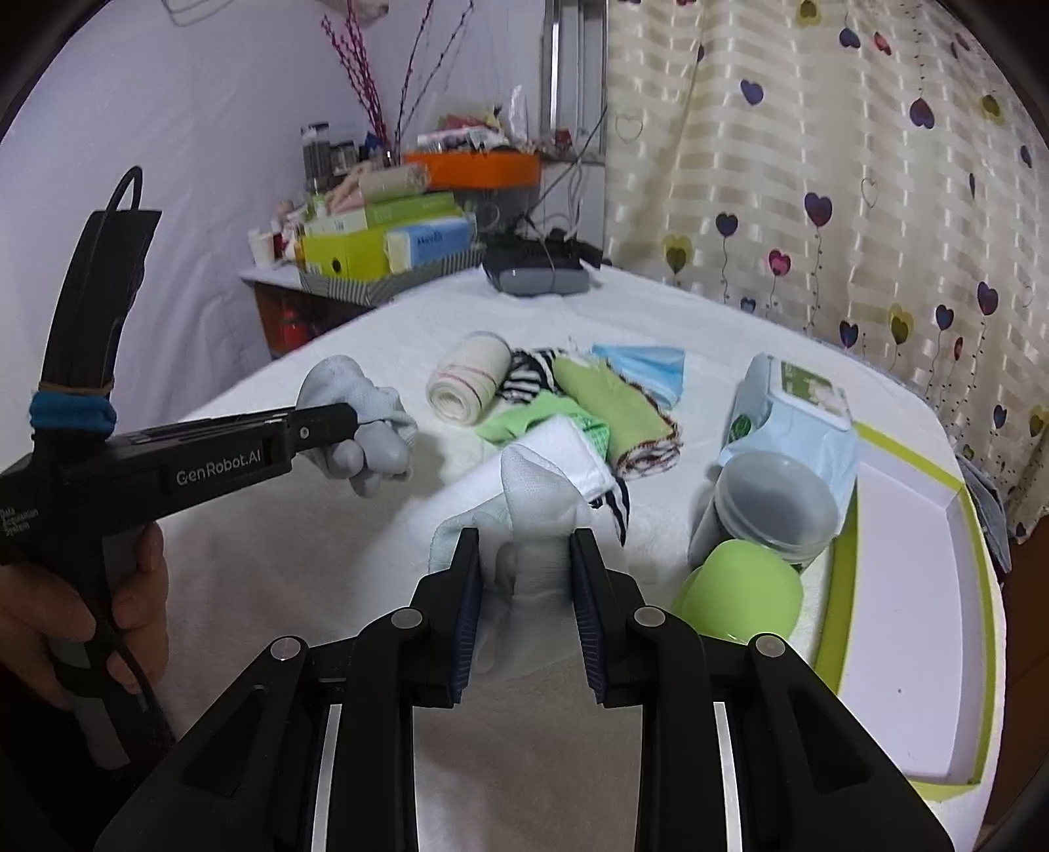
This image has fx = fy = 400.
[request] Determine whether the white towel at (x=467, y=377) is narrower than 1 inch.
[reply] no
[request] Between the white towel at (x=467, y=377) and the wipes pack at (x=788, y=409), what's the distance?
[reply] 8.5 inches
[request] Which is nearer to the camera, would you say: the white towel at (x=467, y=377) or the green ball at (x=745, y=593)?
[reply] the green ball
